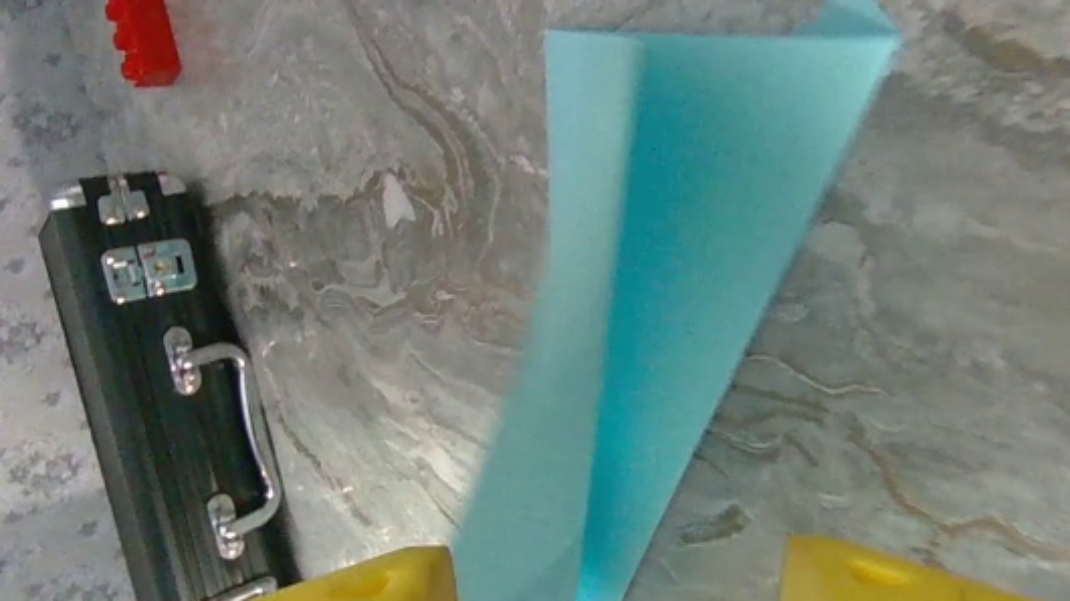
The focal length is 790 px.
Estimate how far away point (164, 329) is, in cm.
41.5
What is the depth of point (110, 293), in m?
0.399
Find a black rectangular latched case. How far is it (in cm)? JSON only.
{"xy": [166, 382], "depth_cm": 41.4}
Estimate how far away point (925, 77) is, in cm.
11.6
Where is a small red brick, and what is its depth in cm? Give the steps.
Position in the image: (138, 21)
Opposite edges: (114, 25), (169, 11)
Span in pixels = sqrt((169 - 114)**2 + (25 - 11)**2) = 57 px
True span ~ 2.8 cm
Distance from the camera = focal length * true span / span in pixels = 790 * 2.8 / 57 = 38.8 cm
